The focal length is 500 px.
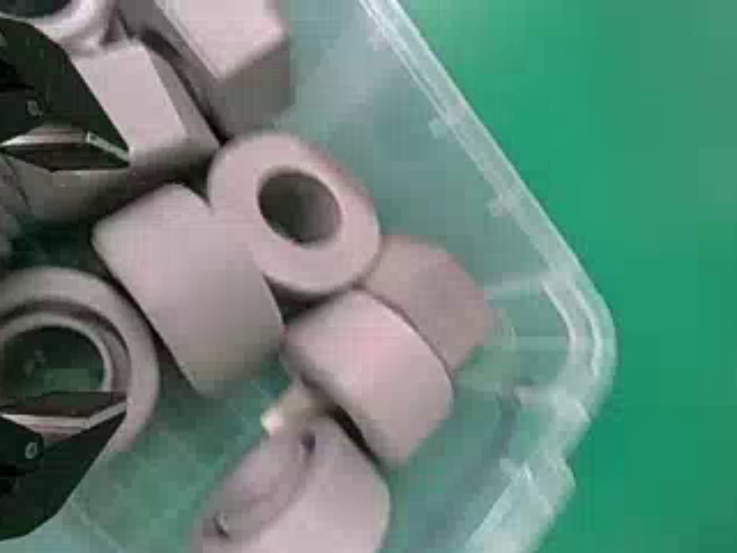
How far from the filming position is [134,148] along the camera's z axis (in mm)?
212

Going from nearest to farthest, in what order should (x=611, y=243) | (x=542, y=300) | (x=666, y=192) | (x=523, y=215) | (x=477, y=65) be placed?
1. (x=523, y=215)
2. (x=542, y=300)
3. (x=477, y=65)
4. (x=611, y=243)
5. (x=666, y=192)

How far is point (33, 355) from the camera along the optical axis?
25.6 cm

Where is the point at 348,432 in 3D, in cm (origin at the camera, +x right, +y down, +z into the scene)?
(-1.2, 8.8, 28.1)

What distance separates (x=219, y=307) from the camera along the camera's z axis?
21.4cm

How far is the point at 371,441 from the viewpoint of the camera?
25.6 cm

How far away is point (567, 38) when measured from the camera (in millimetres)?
489

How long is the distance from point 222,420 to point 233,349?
10.1 cm

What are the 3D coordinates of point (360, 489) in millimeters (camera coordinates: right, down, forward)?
(-4, 104, 240)

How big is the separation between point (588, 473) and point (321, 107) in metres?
0.369

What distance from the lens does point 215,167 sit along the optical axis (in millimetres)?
254

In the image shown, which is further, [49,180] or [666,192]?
[666,192]

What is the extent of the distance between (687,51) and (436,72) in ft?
1.597

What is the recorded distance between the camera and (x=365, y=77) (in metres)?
0.244

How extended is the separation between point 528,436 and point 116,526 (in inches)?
9.09

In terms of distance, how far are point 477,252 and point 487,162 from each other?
5.8 cm

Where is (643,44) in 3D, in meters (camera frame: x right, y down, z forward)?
(0.286, -0.241, 0.532)

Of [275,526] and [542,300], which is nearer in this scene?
[275,526]

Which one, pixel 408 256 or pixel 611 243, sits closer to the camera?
pixel 408 256

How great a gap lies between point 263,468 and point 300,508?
2.44 inches

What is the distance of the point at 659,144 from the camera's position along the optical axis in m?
0.521

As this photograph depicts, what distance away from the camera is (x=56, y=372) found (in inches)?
10.38

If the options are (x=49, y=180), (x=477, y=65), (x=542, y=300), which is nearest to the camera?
(x=49, y=180)
